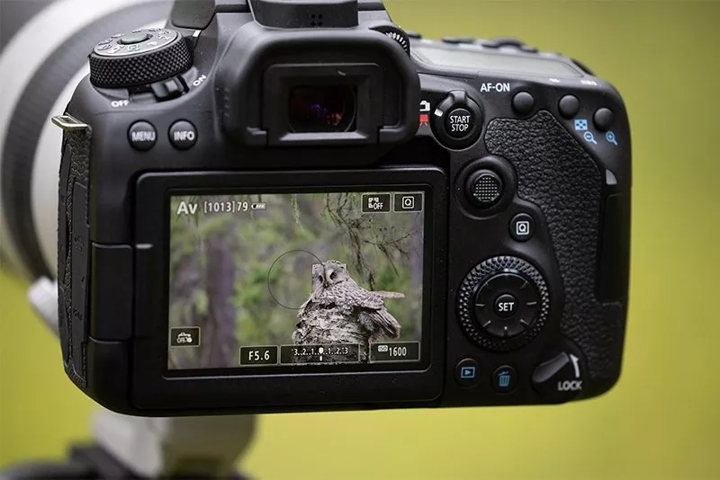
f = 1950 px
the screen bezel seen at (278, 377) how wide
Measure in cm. About 7 centimetres.
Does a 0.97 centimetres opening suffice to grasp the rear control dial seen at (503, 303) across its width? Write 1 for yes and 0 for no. 0
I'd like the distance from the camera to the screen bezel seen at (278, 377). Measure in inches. About 19 inches.
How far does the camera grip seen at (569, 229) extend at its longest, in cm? About 7 centimetres.
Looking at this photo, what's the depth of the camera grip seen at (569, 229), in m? About 0.49 metres.
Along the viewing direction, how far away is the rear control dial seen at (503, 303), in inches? About 19 inches.
